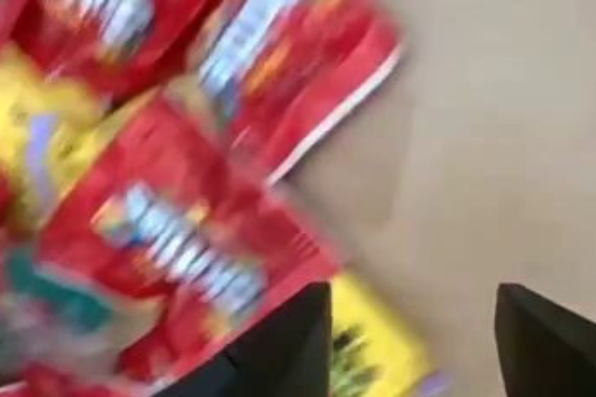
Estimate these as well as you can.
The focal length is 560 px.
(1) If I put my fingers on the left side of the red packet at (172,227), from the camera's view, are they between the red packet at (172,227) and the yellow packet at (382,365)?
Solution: No.
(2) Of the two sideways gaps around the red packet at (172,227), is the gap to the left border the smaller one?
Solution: Yes.
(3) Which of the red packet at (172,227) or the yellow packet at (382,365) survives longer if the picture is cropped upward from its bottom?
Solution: The red packet.
